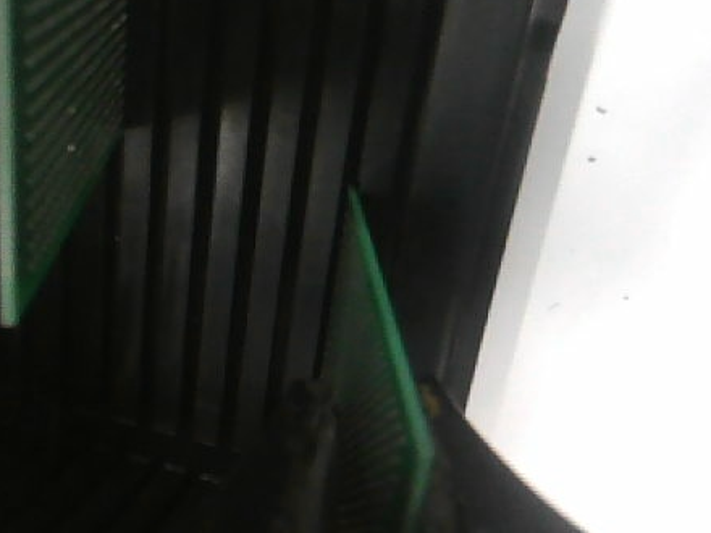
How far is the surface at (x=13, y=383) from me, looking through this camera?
0.195 meters.
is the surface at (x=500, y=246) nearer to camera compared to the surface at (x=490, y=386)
Yes.
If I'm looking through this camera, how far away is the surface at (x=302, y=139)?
0.155 meters.
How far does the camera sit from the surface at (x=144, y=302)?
0.178 meters.
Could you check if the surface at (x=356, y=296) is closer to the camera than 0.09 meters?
No.
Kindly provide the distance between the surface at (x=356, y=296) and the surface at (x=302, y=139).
0.036 meters.
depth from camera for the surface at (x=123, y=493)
0.182 meters.
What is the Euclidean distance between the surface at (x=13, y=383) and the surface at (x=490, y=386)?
0.115 meters.
